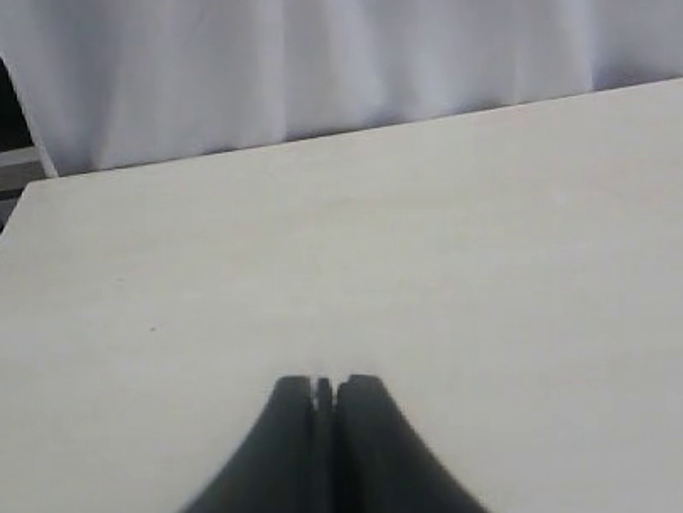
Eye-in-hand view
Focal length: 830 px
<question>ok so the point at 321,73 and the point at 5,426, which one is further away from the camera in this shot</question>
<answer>It would be the point at 321,73.</answer>
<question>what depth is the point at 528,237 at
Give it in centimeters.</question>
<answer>The depth is 51.7 cm.</answer>
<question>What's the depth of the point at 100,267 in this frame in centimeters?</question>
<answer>56.3 cm from the camera.</answer>
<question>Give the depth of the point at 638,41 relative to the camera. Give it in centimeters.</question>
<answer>It's about 67.3 cm away.</answer>
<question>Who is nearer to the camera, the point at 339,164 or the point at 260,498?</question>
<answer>The point at 260,498 is closest.</answer>
